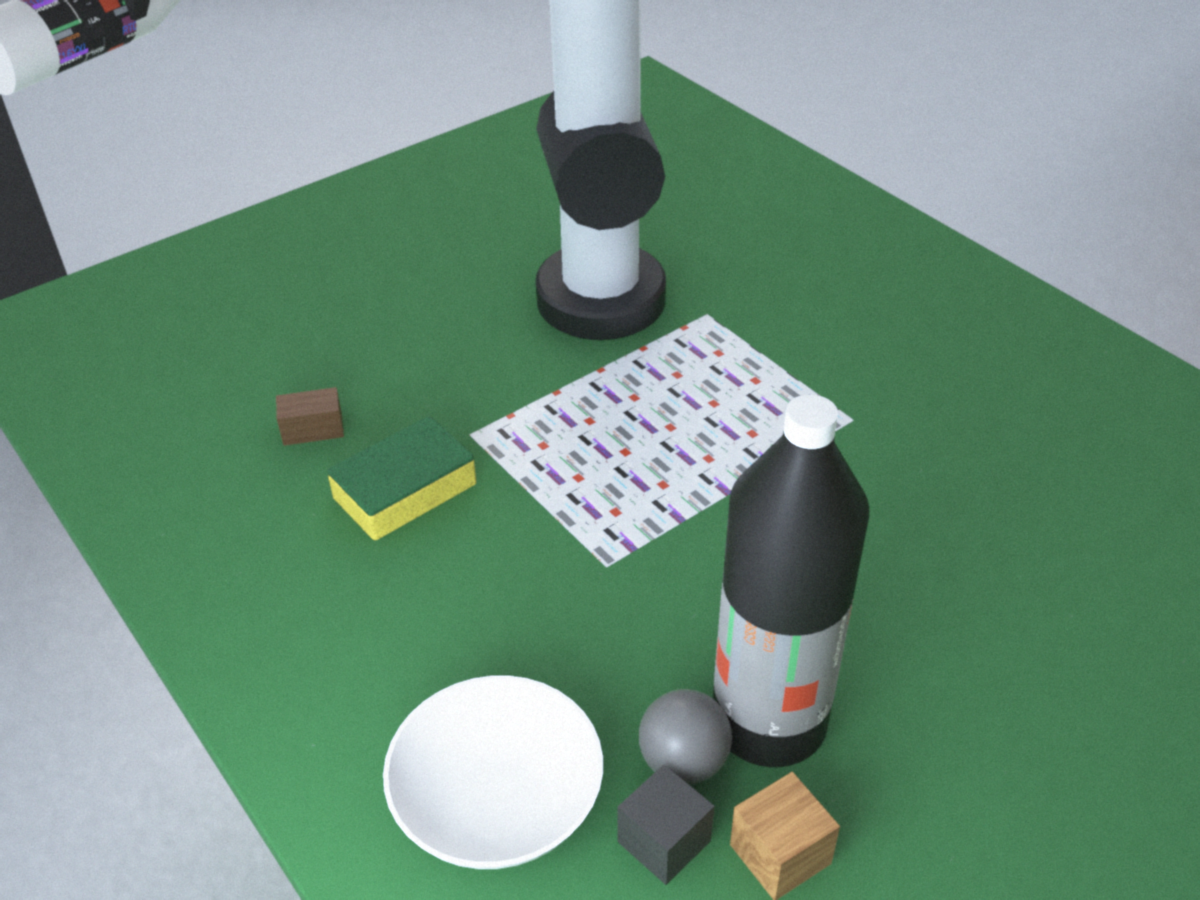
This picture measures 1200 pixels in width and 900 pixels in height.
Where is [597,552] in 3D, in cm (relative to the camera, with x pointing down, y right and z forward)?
(8.8, -0.2, 108.3)

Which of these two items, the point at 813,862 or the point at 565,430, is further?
the point at 565,430

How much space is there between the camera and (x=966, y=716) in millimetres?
959

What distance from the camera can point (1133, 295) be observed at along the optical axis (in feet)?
8.013

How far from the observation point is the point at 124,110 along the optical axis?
3.015 m

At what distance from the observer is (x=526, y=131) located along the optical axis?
5.248 ft

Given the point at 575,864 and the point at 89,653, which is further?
the point at 89,653

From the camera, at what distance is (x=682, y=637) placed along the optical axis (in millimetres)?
1016

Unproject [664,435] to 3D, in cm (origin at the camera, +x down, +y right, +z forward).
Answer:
(-1.4, 6.1, 118.9)

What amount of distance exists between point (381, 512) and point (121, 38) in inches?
17.25

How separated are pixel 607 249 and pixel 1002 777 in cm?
61.4

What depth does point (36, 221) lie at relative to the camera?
6.860 ft

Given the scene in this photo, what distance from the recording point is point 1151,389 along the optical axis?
1.228 metres

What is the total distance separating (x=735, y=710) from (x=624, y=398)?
40.8 centimetres

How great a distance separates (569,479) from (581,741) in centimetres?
30.1

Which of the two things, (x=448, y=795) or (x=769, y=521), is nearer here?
(x=769, y=521)

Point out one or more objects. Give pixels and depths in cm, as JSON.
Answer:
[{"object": "ball", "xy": [685, 735], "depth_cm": 87.8}, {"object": "block", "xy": [783, 835], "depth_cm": 83.5}]

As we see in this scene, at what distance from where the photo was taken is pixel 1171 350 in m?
2.321
